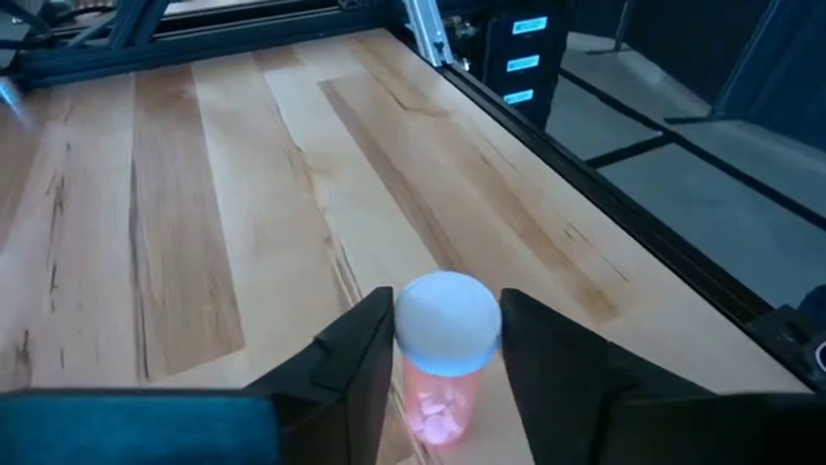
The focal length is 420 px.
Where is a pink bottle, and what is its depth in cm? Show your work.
Pixel: (448, 315)
Endpoints: (404, 361), (495, 353)
Size in the image = √((495 − 404)² + (361 − 353)²) = 91 px
Real size ≈ 2.1 cm
Distance from the camera = focal length × real size ÷ size in the image = 420 × 2.1 ÷ 91 = 9.7 cm
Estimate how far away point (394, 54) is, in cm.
36.6
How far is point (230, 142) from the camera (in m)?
0.268
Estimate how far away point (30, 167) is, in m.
0.254
